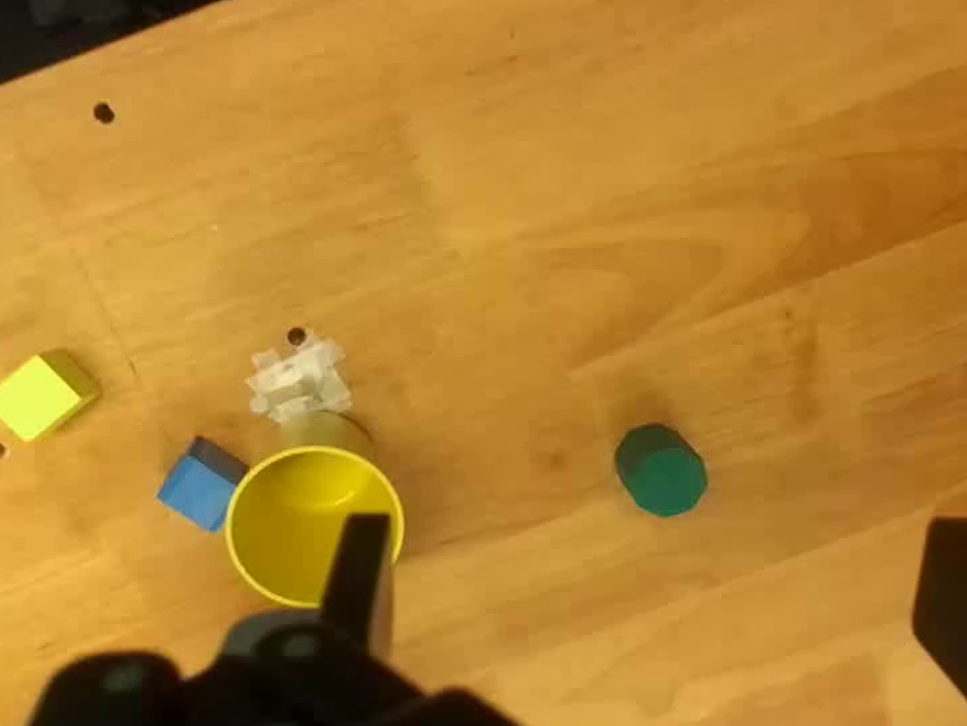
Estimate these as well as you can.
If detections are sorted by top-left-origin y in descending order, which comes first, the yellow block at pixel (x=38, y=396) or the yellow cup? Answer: The yellow cup
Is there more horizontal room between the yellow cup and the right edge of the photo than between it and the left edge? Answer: Yes
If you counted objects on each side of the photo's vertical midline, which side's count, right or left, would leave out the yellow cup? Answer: Right
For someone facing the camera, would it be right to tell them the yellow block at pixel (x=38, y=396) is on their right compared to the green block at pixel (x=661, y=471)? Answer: Yes
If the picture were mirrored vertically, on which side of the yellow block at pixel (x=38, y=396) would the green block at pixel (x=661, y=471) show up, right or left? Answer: Right
